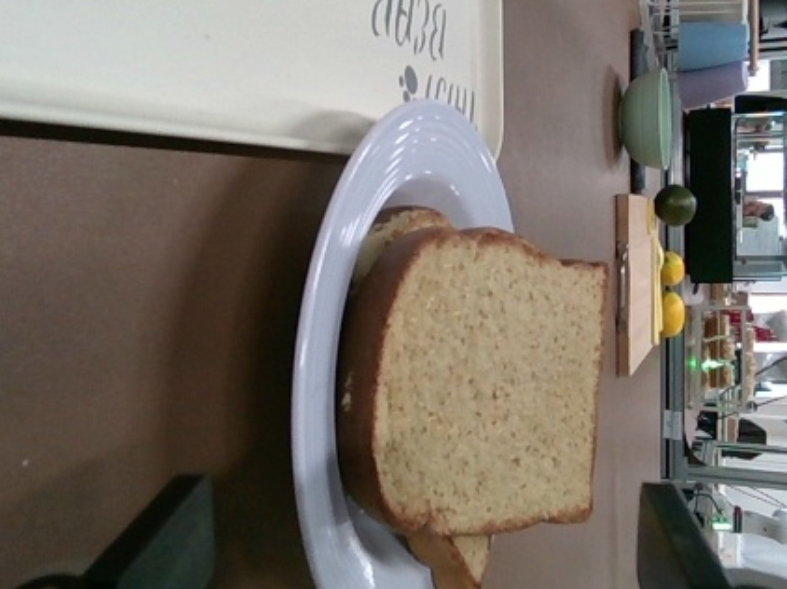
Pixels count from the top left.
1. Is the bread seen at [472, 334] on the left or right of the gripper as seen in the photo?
right
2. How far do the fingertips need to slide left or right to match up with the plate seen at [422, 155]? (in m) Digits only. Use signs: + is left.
0.010
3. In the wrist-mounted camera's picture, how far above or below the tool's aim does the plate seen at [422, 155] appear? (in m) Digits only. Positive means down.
-0.088
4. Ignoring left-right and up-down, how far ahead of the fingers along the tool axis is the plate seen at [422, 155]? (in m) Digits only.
0.134
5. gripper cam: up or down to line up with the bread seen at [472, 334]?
up
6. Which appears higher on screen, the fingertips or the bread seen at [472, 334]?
the bread seen at [472, 334]
